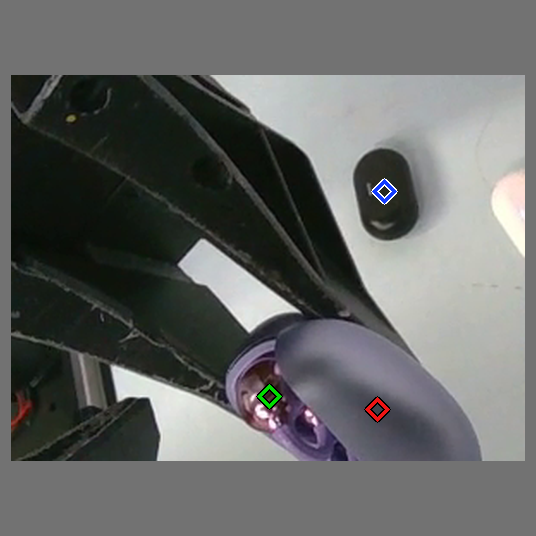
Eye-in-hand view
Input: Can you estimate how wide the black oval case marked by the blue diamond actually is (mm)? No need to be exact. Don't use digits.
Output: thirty-nine millimetres
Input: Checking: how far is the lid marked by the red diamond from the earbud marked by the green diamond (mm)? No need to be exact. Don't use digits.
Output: thirty-two millimetres
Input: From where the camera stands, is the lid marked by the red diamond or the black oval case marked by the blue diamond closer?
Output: the lid
